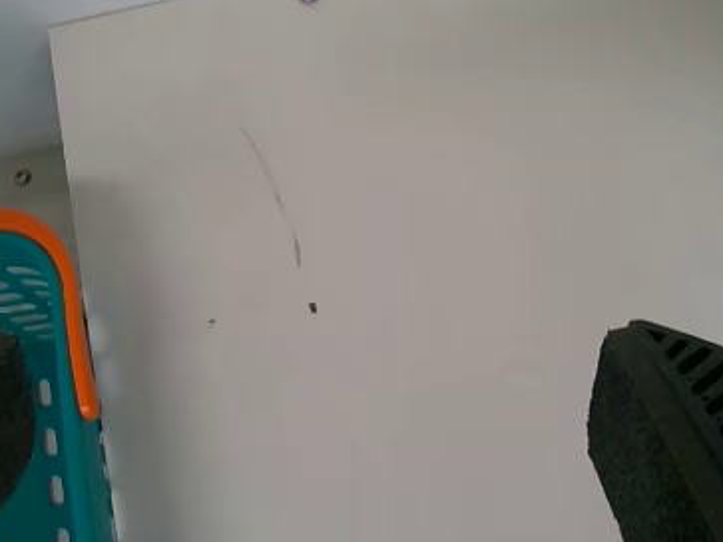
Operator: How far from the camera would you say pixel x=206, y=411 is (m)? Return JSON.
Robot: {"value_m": 0.43}
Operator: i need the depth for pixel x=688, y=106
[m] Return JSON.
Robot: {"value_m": 0.48}
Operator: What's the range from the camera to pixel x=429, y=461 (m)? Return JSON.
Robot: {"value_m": 0.42}
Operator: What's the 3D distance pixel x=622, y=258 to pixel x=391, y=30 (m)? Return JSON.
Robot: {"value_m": 0.20}
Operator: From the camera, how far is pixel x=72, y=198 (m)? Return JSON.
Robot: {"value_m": 0.47}
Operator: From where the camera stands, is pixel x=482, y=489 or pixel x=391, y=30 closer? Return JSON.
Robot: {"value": "pixel x=482, y=489"}
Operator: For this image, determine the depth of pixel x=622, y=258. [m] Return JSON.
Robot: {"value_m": 0.45}
